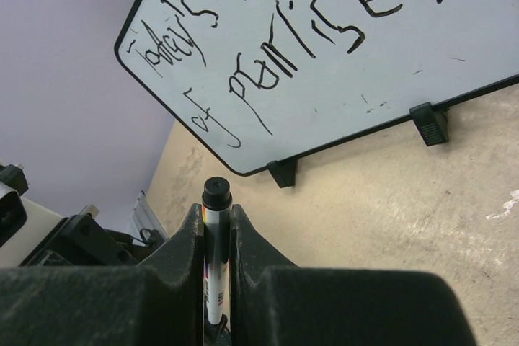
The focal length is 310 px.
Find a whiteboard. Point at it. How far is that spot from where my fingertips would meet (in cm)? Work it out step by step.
Where the fingertips would meet: pixel (216, 232), depth ≈ 14.8 cm
Whiteboard: pixel (280, 76), depth ≈ 25.9 cm
Forward = object depth - fingertip depth = 25.9 - 14.8 = 11.1 cm
Right of the fingertips ≈ 5.1 cm
Down from the fingertips ≈ -11.0 cm
Straight-line distance = √(forward² + right² + down²) = √(11.1² + 5.1² + (-11.0)²) = 16.4 cm
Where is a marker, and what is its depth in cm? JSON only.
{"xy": [216, 194], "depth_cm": 10.7}
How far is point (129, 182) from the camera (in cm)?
79.5
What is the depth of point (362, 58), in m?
0.213
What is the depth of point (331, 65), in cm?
22.9
